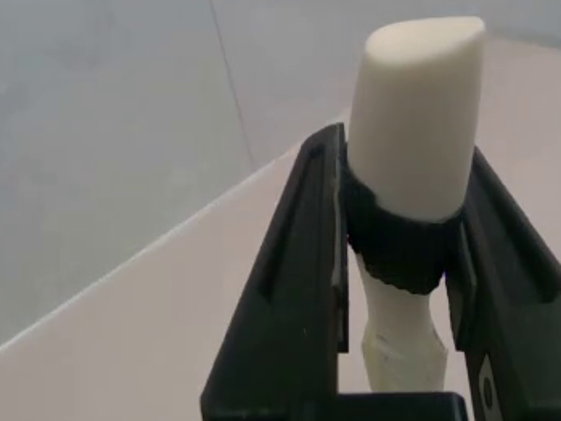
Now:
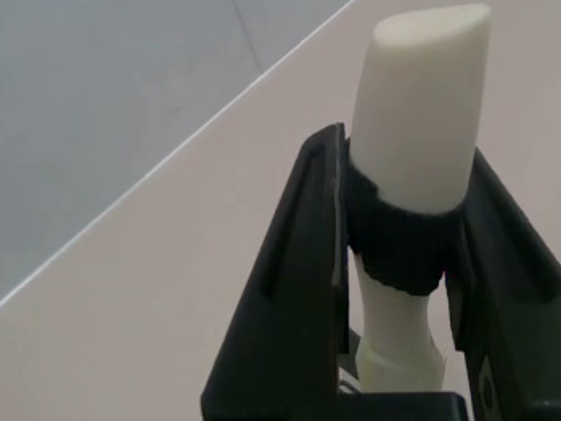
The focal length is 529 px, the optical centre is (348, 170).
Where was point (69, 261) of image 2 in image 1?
[58, 312]
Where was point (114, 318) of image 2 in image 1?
[92, 370]
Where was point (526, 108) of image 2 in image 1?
hidden
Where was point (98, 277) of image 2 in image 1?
[82, 330]
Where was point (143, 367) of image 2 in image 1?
[113, 417]
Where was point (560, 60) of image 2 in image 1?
[515, 177]
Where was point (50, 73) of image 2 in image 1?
[74, 146]
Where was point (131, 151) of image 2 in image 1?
[129, 219]
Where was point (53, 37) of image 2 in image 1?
[83, 117]
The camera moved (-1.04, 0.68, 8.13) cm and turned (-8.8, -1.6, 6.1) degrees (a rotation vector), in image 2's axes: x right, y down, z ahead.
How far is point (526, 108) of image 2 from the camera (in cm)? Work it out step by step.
In image 1: hidden, so can't triangulate
Depth ≈ 60.3 cm
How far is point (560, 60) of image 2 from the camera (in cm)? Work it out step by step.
In image 1: (515, 177)
Lens distortion: small
Without the rotation = (515, 177) rotated by (8.8, 1.6, -6.1) degrees = (529, 76)
Shift in x = 529 - 560 = -31 px
Pixels from centre = 529 - 348 = 181 px
Depth = (focal length * move right - pixels from centre * move ahead) / shift = (529 * (-1.04) - 181 * 8.13) / (-31) = (-550.16 - 1471.53) / (-31) = -2021.69 / (-31) = 65.2 cm
